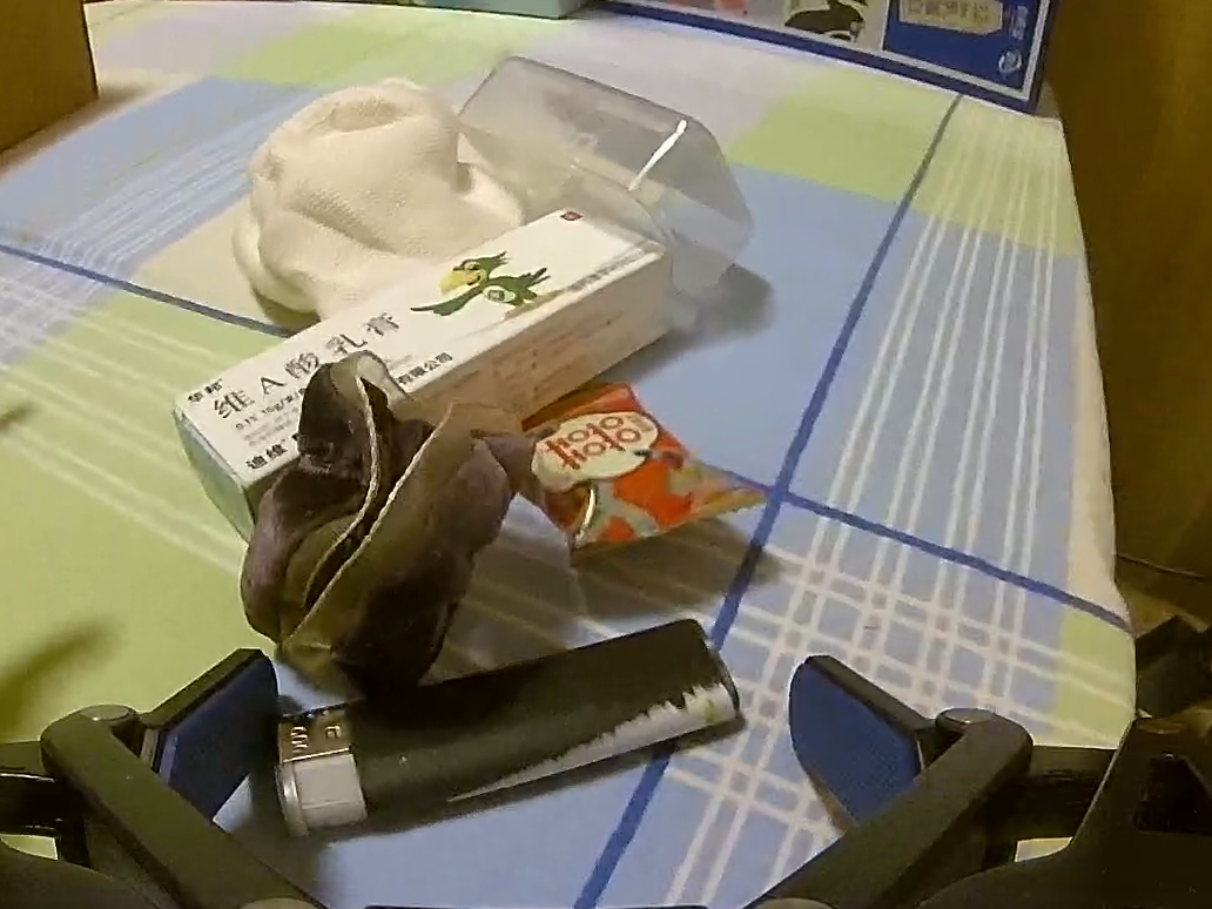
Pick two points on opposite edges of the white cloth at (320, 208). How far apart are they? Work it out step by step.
Actual span: about 7.7 cm
Endpoints: (234, 249), (466, 140)
Apparent span = sqrt((466 - 234)^2 + (249 - 140)^2) = 256 px
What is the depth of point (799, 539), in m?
0.188
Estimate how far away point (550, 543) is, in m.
0.188
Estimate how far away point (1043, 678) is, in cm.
15.8
